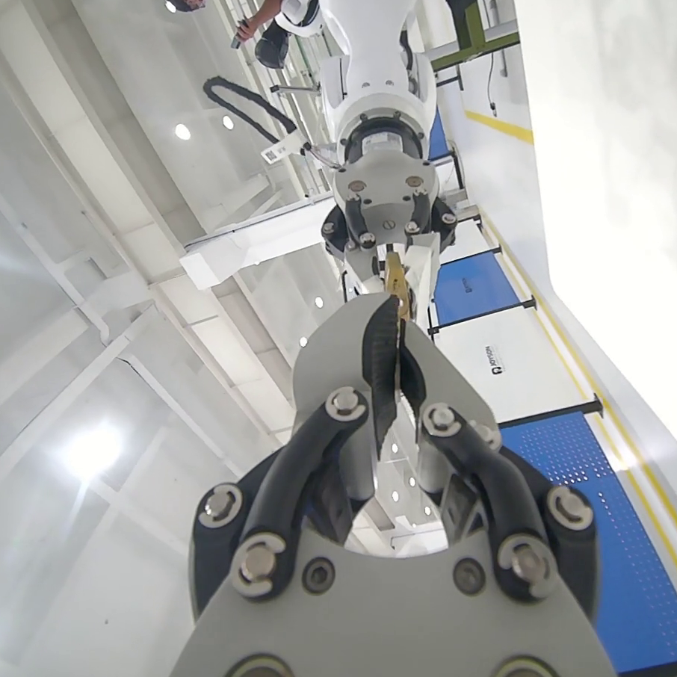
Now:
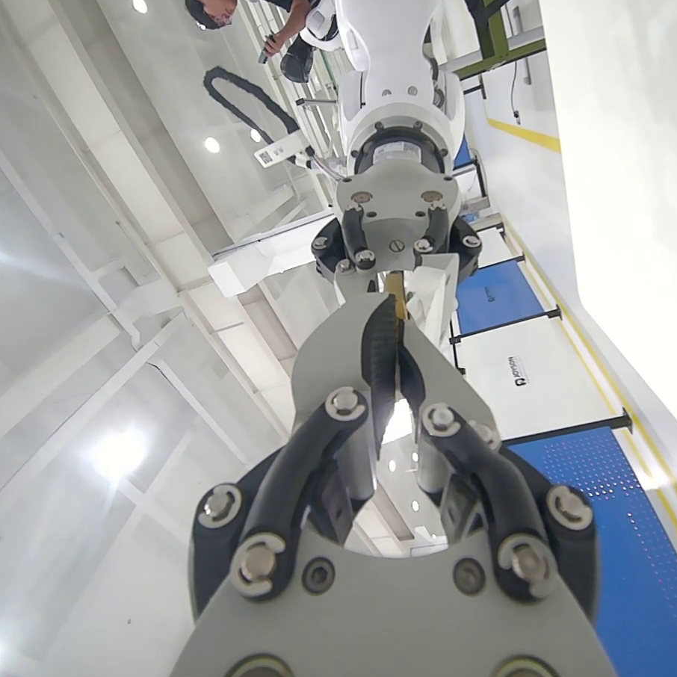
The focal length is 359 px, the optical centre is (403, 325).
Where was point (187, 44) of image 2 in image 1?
[156, 26]
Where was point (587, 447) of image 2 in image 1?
[561, 431]
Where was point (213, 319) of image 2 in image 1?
[186, 312]
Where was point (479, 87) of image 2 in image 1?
[456, 77]
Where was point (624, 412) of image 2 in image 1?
[595, 398]
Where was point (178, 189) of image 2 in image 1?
[146, 177]
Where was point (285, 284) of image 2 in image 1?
[261, 276]
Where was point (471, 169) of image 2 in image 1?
[449, 160]
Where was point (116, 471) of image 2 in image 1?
[88, 469]
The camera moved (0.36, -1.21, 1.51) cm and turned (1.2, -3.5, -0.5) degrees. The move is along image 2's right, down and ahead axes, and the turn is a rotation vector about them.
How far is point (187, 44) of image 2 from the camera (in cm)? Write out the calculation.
Same point in image 1: (156, 26)
Lens distortion: too large to triangulate
Depth ≈ 420.8 cm
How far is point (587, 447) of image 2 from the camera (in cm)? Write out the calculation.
Same point in image 1: (561, 431)
Lens distortion: small
With the camera's turn undone = (561, 431) rotated by (-1.2, 3.5, 0.5) degrees = (588, 444)
Disparity in y = 444 - 447 = -3 px, too small to triangulate
Depth ≈ 235.7 cm
